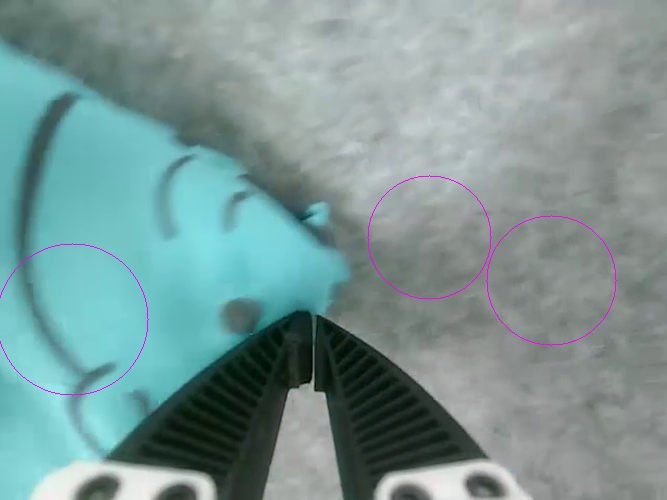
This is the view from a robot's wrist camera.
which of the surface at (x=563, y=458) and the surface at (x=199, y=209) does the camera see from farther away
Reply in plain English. In terms of distance to the camera, between the surface at (x=563, y=458) and the surface at (x=199, y=209) the larger belongs to the surface at (x=563, y=458).
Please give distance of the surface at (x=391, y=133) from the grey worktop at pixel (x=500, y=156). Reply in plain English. The straight-line distance between the surface at (x=391, y=133) and the grey worktop at pixel (x=500, y=156) is 1.2 in.
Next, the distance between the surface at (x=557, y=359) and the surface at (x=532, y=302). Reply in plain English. Measured in 3D, the distance from the surface at (x=557, y=359) to the surface at (x=532, y=302) is 0.8 in.
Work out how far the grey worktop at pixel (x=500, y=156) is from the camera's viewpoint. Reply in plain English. The z-distance from the camera to the grey worktop at pixel (x=500, y=156) is 4.9 in.
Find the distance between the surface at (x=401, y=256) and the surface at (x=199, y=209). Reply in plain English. Straight-line distance, the surface at (x=401, y=256) to the surface at (x=199, y=209): 2.2 in.
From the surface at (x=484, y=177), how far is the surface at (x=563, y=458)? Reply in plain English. The 3D distance between the surface at (x=484, y=177) and the surface at (x=563, y=458) comes to 3.7 in.
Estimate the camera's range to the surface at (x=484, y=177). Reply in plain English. From the lens, the surface at (x=484, y=177) is about 4.9 in away.
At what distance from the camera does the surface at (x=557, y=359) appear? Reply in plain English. Measured from the camera, the surface at (x=557, y=359) is 5.5 in away.
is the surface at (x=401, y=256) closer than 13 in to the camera Yes.
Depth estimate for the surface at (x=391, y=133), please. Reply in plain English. In camera coordinates, the surface at (x=391, y=133) has a depth of 4.8 in.
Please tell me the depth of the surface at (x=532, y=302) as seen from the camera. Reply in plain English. The distance between the lens and the surface at (x=532, y=302) is 5.3 in.
